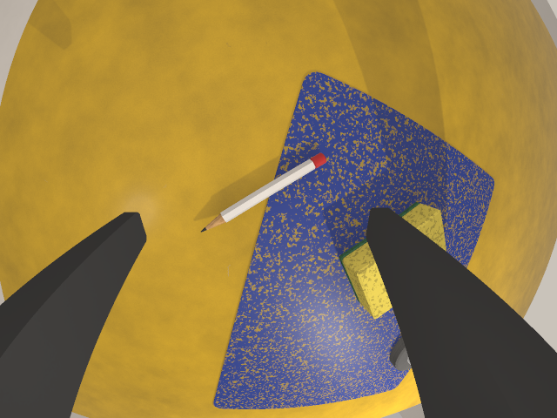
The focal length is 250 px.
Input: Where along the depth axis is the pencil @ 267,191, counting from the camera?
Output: About 197mm
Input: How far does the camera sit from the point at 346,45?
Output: About 192mm
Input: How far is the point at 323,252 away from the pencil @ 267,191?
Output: About 84mm
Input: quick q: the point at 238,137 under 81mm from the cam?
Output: No
